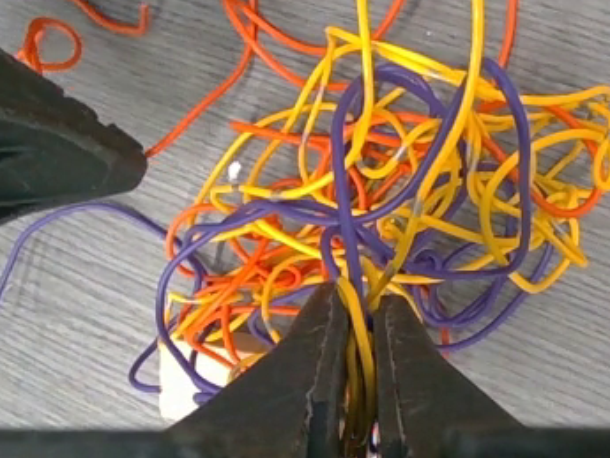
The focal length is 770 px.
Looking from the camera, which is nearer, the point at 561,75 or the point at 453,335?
the point at 561,75

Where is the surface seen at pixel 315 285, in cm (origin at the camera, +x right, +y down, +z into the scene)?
(0.3, 1.4, 19.1)

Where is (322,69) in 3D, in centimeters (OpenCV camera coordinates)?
(0.5, -4.1, 19.8)

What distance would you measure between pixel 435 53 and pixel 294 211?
2.10 inches

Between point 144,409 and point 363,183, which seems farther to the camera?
point 144,409

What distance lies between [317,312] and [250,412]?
43mm

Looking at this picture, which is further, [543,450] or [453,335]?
[453,335]

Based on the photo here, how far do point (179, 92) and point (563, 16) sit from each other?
0.107 meters

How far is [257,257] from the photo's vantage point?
199 mm

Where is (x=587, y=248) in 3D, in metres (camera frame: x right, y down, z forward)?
(0.070, 0.005, 0.184)

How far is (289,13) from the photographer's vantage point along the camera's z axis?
8.03 inches

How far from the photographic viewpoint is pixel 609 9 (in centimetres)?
17.3

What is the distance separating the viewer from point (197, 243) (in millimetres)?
210

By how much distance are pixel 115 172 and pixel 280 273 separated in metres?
0.046

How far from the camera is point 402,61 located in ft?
0.612

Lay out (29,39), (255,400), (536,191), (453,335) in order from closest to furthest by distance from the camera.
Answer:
(255,400) < (536,191) < (453,335) < (29,39)

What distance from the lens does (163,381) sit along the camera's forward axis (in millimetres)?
225

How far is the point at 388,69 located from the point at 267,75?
0.123 ft

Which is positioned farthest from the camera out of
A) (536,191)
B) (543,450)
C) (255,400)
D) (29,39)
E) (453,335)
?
(29,39)

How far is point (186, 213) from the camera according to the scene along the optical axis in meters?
0.223

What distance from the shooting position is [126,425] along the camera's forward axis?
24.9 cm

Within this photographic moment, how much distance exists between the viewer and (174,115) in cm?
22.3

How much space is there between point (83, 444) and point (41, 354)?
0.775ft
